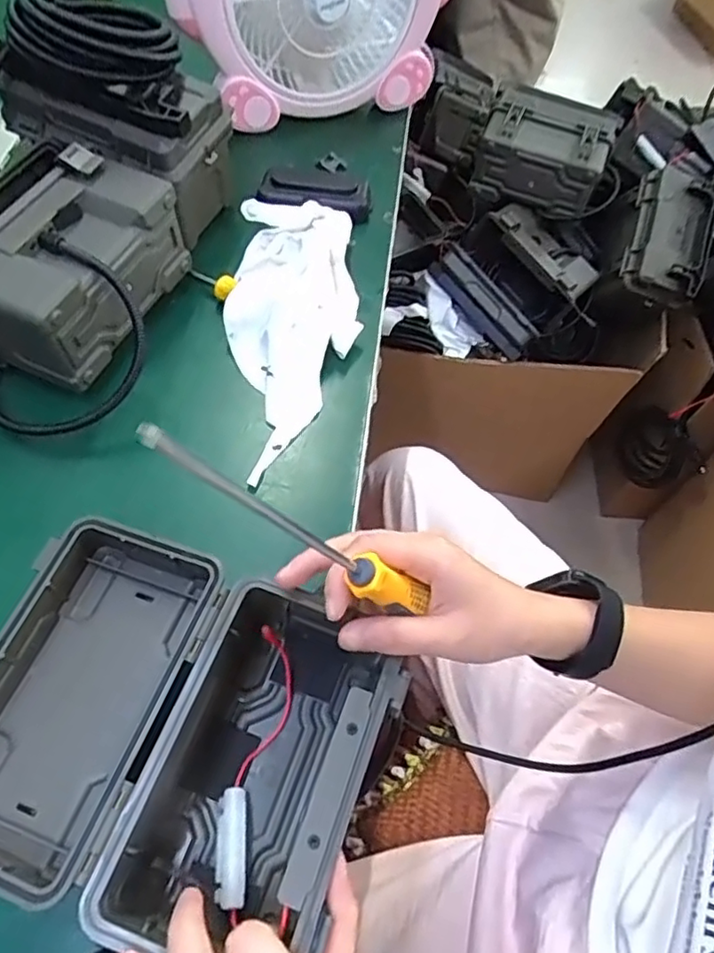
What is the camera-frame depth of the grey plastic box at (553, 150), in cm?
83.6
